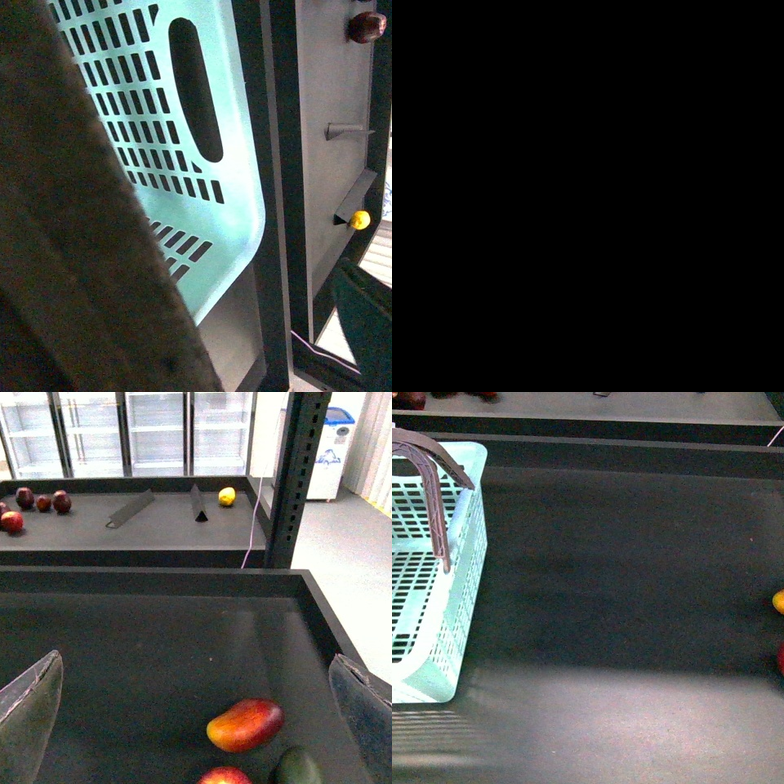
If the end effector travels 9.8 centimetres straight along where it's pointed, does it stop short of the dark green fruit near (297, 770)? Yes.
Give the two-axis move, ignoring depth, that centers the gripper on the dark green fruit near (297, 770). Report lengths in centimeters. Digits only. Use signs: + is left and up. (-15.5, -33.5)
